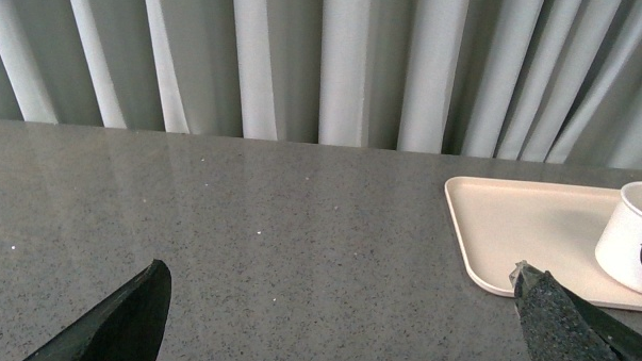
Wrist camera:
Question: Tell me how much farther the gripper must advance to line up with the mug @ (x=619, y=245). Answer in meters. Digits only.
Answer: 0.246

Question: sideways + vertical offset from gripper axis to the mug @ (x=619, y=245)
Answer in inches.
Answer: right: 11.8, down: 7.2

